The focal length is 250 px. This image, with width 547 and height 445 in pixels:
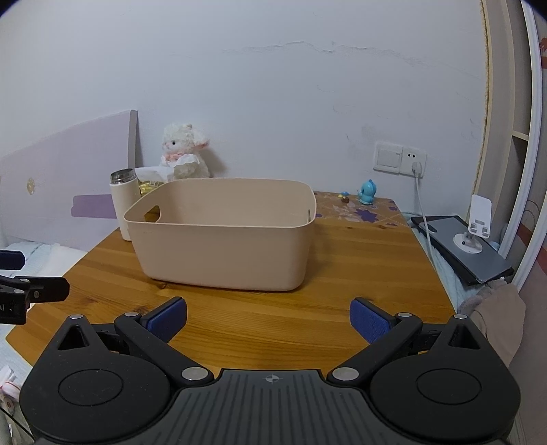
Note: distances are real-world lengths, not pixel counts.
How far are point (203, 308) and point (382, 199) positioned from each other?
24.40 inches

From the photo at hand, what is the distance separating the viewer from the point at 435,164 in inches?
25.53

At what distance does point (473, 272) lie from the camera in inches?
18.35

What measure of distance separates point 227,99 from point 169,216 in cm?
41.9

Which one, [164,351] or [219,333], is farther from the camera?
[219,333]

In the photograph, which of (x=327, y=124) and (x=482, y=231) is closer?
(x=482, y=231)

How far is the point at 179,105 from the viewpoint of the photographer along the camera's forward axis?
71.7cm

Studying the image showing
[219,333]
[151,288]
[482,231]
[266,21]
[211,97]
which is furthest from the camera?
[211,97]

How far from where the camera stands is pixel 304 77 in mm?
615

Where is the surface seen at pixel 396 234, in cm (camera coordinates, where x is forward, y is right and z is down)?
(54.4, 29.2, -1.5)

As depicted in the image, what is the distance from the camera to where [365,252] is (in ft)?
1.58

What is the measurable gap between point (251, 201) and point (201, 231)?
0.20 meters

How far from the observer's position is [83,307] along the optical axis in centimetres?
33.6

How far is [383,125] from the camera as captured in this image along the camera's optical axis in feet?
2.09

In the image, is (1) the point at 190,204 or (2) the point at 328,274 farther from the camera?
(1) the point at 190,204

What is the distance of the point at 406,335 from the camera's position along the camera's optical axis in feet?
0.24

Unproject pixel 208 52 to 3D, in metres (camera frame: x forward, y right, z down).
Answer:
(0.614, -0.193, -0.578)

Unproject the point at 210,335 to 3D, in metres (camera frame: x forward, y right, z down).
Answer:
(0.313, -0.079, 0.125)

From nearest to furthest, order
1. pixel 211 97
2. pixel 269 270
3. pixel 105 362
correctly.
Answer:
pixel 105 362 < pixel 269 270 < pixel 211 97

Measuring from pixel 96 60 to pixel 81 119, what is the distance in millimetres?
275

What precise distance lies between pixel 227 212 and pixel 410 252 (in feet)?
1.30

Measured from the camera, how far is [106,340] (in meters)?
0.08

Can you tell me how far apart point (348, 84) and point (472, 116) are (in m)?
0.41
